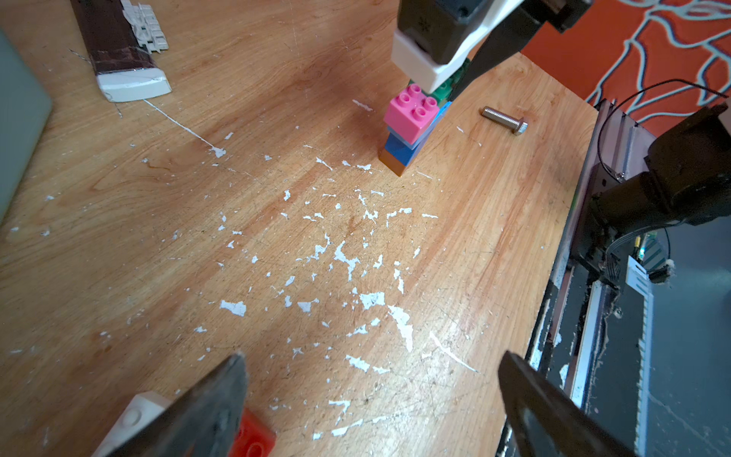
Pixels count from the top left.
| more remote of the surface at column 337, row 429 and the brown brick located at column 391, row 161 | the brown brick located at column 391, row 161 |
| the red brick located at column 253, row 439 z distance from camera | 15 centimeters |
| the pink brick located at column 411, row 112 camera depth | 21 centimeters |
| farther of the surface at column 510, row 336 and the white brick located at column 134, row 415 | the surface at column 510, row 336 |
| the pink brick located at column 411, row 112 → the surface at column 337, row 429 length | 23 centimeters |
